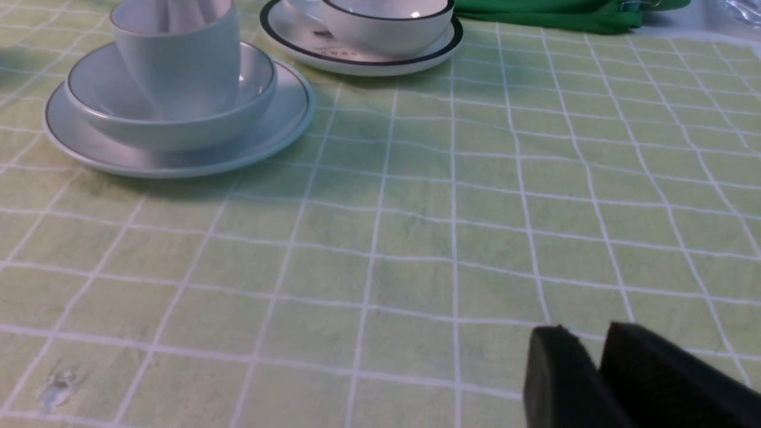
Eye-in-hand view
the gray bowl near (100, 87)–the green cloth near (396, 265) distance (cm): 23
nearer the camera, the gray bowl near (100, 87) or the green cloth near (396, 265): green cloth
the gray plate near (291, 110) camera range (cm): 39
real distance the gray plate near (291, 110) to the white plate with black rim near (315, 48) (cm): 13
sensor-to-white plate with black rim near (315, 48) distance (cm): 49
